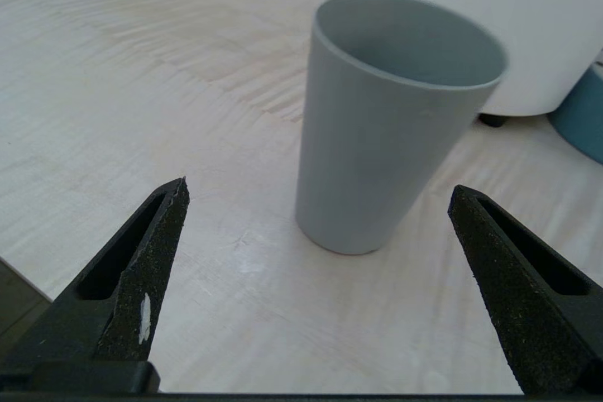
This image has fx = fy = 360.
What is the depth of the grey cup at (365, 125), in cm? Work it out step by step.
Actual size ≈ 6.7 cm
Edge pixels: (303, 120), (462, 134)
Size in pixels = √((462 − 303)² + (134 − 120)²) = 160 px
Depth = focal length × actual size ÷ size in pixels = 360 × 6.7 ÷ 160 = 15.1 cm
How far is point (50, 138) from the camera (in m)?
0.250
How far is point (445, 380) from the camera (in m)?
0.167
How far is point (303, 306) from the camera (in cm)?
18.5
